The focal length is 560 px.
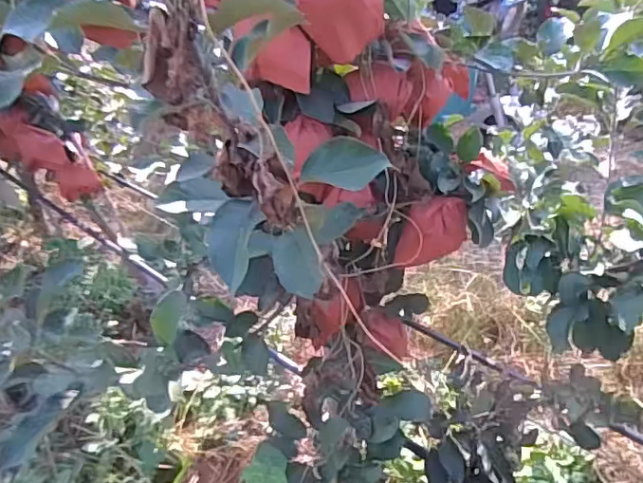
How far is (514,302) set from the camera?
159.1 cm

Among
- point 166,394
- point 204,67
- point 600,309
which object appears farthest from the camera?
point 600,309

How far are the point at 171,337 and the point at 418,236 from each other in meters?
0.350

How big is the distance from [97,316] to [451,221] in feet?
4.709

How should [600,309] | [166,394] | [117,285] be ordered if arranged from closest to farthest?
[166,394] → [600,309] → [117,285]

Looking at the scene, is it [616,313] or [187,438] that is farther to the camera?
[187,438]

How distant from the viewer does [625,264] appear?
79.5 cm

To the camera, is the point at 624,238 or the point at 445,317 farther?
the point at 445,317

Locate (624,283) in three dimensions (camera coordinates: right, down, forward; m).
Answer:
(0.432, 0.059, 0.770)

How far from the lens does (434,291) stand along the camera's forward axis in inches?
62.33

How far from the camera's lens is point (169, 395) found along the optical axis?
68.6cm

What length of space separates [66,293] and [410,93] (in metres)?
1.570

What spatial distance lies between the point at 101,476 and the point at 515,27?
213.7 centimetres

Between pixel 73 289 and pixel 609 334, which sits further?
pixel 73 289

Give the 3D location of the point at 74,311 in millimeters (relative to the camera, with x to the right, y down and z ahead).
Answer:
(-782, 221, 1868)

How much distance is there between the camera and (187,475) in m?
1.406

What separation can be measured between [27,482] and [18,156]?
0.808 meters

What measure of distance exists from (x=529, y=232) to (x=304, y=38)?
399 mm

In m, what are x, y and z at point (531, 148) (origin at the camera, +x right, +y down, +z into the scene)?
(0.484, -0.214, 1.250)

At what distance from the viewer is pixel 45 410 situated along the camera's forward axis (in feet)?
2.070

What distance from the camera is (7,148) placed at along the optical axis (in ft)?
4.902

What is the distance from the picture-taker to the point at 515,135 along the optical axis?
1.246m

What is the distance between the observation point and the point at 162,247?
842 millimetres
